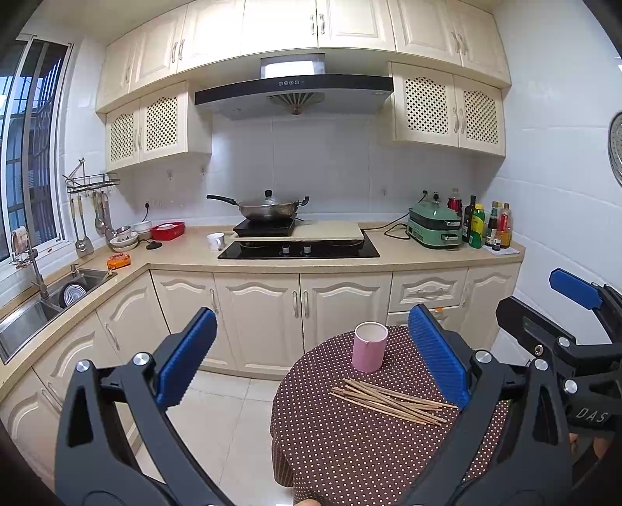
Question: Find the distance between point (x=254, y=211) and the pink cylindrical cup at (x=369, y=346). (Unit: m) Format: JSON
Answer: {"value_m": 0.845}

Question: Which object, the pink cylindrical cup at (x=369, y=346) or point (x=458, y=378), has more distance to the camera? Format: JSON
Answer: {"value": "pink cylindrical cup at (x=369, y=346)"}

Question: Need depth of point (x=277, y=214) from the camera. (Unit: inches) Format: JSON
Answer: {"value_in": 44.8}

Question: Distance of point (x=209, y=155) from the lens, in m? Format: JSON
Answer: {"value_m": 1.396}

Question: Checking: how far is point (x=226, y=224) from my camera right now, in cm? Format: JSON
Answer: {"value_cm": 153.7}

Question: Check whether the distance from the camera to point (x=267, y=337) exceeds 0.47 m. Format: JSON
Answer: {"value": true}

